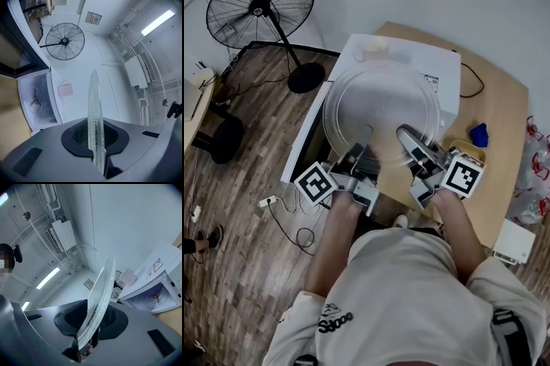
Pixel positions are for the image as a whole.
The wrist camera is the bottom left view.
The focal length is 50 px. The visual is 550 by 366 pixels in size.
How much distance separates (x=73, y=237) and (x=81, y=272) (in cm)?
197.6

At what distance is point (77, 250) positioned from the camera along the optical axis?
2310 millimetres

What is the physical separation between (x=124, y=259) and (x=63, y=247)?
1.757 meters

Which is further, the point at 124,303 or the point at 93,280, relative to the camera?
the point at 93,280

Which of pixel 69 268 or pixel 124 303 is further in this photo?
pixel 69 268

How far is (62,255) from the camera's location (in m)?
2.020

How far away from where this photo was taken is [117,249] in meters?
0.982

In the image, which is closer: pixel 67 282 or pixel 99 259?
pixel 99 259

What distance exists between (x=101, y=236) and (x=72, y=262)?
189.8cm

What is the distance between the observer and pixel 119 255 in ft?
3.440

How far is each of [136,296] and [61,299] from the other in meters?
3.139

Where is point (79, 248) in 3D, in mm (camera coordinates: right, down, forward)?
(-522, -1163, 2155)

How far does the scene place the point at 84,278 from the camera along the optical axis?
298.6 cm

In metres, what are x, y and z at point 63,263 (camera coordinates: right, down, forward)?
(-1.208, -0.500, 2.182)

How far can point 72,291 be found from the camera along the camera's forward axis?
2712 mm

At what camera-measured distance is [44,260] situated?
164.5 centimetres

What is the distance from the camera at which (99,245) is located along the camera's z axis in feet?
4.195

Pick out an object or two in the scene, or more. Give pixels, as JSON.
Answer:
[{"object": "plate", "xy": [101, 290]}]
